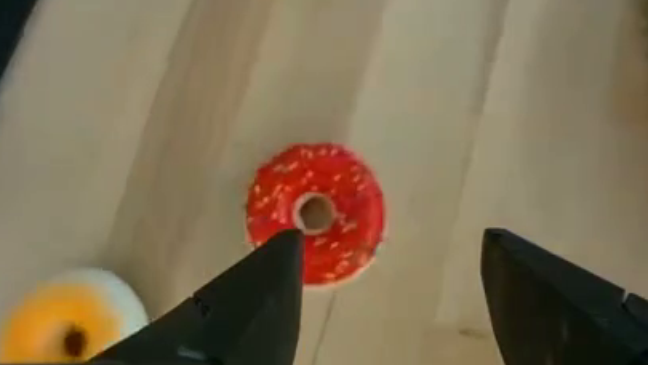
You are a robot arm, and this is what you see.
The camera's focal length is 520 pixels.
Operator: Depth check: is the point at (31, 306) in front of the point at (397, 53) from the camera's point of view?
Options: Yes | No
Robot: Yes
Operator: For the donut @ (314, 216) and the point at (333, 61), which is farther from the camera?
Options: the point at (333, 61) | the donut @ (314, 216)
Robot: the point at (333, 61)
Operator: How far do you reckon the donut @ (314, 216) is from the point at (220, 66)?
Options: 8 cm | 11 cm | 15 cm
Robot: 8 cm
